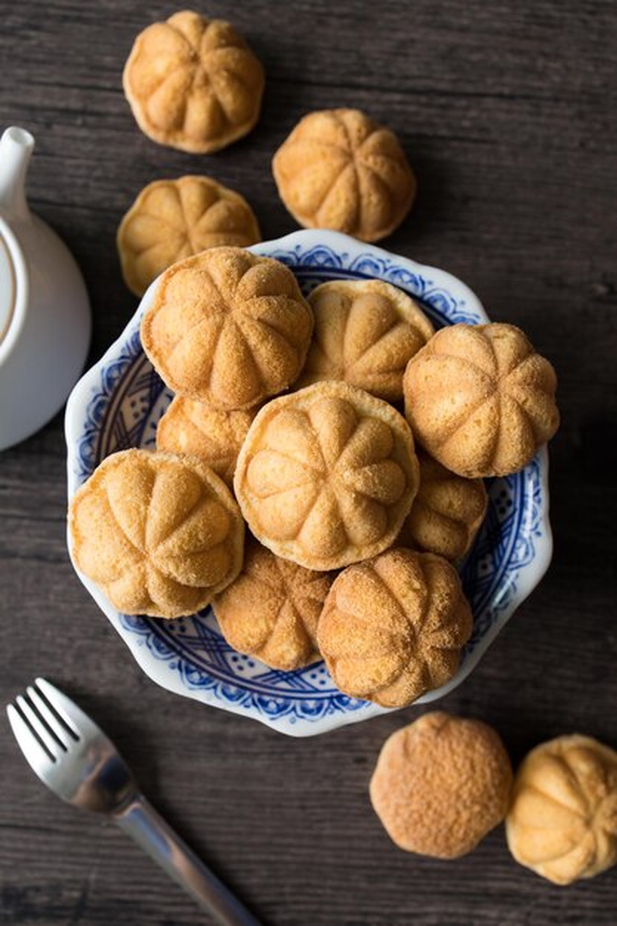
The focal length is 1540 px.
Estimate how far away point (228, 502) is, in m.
0.47
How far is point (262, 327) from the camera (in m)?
0.47
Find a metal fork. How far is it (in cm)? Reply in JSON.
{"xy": [110, 792], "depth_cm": 55.9}
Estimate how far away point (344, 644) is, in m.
0.47
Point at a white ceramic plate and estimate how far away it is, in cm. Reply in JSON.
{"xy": [196, 639], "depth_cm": 50.2}
